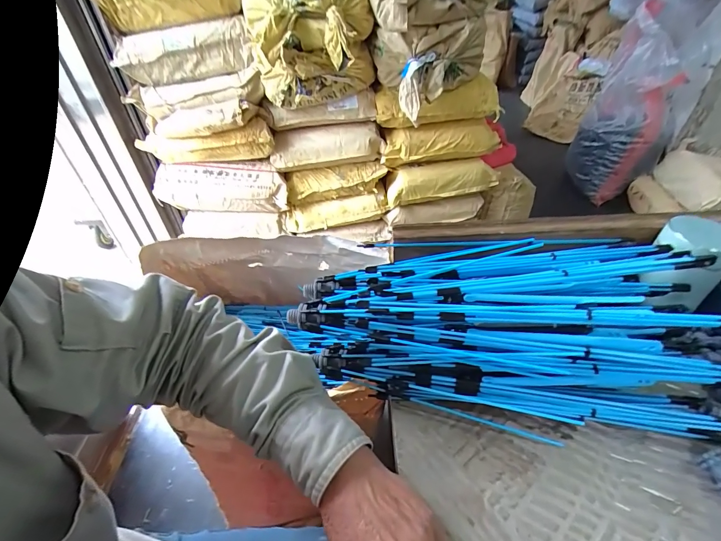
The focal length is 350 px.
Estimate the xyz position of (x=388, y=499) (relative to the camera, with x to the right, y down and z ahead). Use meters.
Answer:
(0.020, 0.162, 0.248)

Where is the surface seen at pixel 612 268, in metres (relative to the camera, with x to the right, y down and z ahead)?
(0.245, -0.002, 0.329)

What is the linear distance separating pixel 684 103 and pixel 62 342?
2.421 m

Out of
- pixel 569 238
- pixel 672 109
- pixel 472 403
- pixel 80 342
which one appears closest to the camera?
pixel 80 342

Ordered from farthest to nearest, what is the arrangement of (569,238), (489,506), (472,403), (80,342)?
(569,238)
(472,403)
(489,506)
(80,342)

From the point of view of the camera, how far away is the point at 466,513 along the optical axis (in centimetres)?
26.4

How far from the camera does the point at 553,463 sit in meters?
0.287

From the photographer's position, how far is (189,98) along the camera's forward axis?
3.509 feet

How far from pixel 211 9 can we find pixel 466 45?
0.764 m

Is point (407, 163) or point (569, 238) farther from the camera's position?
point (407, 163)

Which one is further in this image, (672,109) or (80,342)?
(672,109)

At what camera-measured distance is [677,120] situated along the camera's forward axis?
1.662 meters

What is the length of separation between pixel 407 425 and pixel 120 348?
9.39 inches

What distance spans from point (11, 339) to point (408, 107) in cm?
104.0

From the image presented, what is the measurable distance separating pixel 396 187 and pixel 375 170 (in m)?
0.102

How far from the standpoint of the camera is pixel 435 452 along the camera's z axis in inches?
11.64

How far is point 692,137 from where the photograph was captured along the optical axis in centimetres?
166.6

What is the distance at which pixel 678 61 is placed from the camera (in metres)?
1.469

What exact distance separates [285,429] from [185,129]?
1.134 m

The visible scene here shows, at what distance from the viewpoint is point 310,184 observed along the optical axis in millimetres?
1315

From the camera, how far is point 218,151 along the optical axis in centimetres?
114.6

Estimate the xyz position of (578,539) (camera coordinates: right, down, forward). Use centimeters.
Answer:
(15.8, 19.4, 25.0)

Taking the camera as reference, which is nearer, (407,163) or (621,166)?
(407,163)
